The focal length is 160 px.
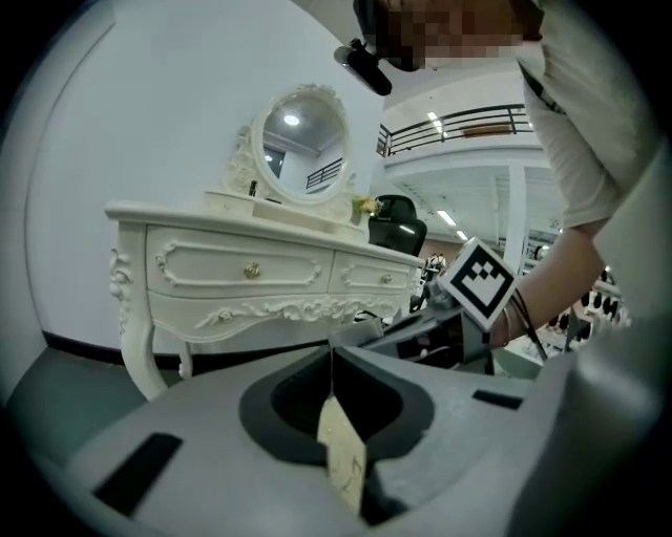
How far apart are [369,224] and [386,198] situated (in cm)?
21.2

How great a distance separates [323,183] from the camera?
2.553ft

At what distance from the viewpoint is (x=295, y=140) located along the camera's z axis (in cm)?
64.1

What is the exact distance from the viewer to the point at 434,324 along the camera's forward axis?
0.139 meters

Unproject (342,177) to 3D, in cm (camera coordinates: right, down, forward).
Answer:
(3.2, -49.0, 78.8)

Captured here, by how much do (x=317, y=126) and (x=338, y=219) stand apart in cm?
53.1

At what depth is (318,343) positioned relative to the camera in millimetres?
989

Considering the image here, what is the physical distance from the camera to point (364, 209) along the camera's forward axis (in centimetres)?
86.1

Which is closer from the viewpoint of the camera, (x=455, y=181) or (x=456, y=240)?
(x=455, y=181)

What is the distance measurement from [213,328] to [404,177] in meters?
3.645

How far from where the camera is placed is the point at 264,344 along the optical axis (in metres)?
0.777

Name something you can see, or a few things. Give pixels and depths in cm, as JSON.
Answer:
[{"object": "desk", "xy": [242, 275], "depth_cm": 26.7}]

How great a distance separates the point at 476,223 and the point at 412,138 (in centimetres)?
344.0

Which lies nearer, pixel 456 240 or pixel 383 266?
pixel 383 266

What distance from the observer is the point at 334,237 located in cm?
37.2

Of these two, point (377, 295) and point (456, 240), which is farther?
point (456, 240)

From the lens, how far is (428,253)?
5814 mm

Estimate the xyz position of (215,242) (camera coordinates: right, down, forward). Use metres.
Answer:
(-0.203, -0.042, 0.226)
